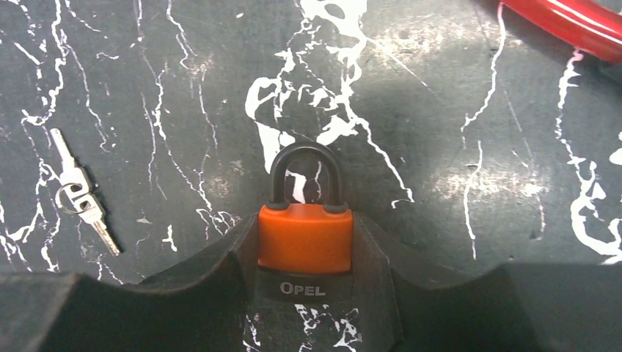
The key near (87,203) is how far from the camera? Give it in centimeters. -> About 18.8 centimeters
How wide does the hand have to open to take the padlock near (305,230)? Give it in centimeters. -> About 3.9 centimeters
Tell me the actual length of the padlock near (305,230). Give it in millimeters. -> About 70 millimeters
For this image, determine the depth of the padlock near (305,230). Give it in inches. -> About 5.1 inches
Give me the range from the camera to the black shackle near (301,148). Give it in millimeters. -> About 144 millimeters
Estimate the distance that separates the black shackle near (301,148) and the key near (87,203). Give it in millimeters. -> About 139 millimeters
